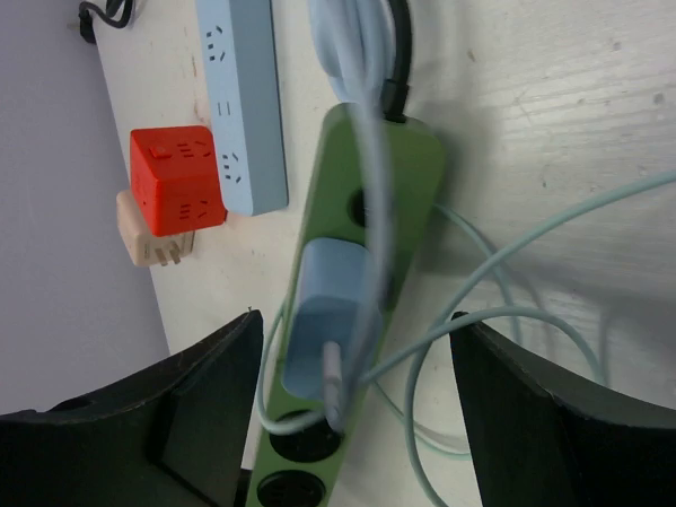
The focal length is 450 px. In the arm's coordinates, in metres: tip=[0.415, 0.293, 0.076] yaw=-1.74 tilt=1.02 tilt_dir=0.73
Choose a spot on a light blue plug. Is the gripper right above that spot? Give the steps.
Light blue plug: pixel (332, 273)
Where the gripper would land: (360, 320)
Gap right in the image ≈ -0.014 m
Gap up in the image ≈ 0.014 m
Image right, in the arm's axes = (cos(yaw), sin(yaw)) = (cos(-1.74), sin(-1.74)) = (-0.168, -0.986)
Image up, in the arm's axes = (-sin(yaw), cos(yaw)) = (0.986, -0.168)
Move = gap right × image right + gap up × image up = -0.014 × (-0.168, -0.986) + 0.014 × (0.986, -0.168) = (0.016, 0.011) m
Goal = tip + move = (0.415, 0.293) + (0.016, 0.011) = (0.431, 0.304) m
Distance to move = √(0.016² + 0.011²) = 0.019 m
Lined up (within 0.02 m)? 0.019 < 0.02, so yes
